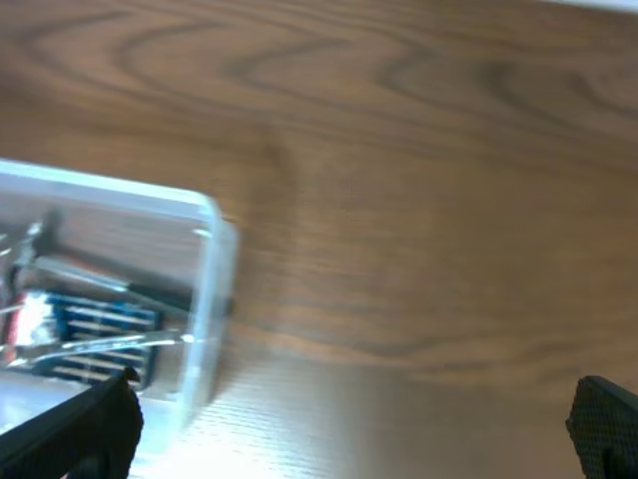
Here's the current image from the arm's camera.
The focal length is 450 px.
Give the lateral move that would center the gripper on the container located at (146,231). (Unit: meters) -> Left 0.182 m
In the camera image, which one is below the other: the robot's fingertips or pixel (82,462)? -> Pixel (82,462)
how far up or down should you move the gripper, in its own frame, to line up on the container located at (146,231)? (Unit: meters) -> Down 0.080 m
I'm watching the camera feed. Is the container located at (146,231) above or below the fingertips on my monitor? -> Above
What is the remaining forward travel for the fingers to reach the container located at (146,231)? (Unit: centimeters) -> About 29.5 cm
